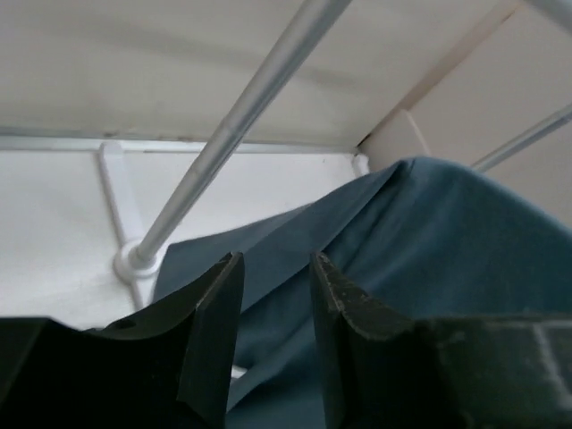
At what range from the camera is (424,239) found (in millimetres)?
193

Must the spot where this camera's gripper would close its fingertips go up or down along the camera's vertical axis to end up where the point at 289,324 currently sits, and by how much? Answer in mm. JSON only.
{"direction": "down", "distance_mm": 48}

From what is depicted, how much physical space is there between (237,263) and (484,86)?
0.738 meters

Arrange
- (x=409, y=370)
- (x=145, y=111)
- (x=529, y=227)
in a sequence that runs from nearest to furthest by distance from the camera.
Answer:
(x=409, y=370)
(x=529, y=227)
(x=145, y=111)

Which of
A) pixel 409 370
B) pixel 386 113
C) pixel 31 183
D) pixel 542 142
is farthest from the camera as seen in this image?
pixel 386 113

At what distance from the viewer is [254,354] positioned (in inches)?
8.43

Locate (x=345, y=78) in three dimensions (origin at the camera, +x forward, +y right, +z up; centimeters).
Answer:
(64.8, 10.6, 26.3)

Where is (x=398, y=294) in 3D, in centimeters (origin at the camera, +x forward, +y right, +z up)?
(19.3, 6.1, -4.1)

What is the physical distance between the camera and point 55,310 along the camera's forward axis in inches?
16.39

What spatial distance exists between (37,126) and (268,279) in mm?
478

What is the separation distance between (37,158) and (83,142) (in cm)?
6.6

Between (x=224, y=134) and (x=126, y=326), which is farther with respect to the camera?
(x=224, y=134)

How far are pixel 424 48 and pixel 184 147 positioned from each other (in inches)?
19.16

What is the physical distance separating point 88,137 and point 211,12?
26.8 cm

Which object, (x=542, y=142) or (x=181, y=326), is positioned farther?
(x=542, y=142)

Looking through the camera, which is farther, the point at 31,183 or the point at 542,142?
the point at 542,142

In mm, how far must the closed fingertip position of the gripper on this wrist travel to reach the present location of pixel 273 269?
59

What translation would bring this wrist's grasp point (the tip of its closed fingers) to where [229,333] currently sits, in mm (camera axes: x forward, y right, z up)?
(-32, -14, -22)

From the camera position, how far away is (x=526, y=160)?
25.23 inches

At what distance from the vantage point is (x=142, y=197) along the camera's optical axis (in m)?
0.536

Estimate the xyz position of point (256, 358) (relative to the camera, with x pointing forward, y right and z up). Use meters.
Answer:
(0.214, -0.020, -0.086)

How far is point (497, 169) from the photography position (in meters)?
0.683

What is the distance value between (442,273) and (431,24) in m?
0.575

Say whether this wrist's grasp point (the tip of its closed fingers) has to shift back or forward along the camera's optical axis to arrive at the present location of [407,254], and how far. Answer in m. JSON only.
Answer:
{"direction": "forward", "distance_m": 0.044}

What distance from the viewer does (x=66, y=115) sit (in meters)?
0.493

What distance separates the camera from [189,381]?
0.073 meters

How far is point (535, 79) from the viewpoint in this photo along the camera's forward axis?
24.20 inches
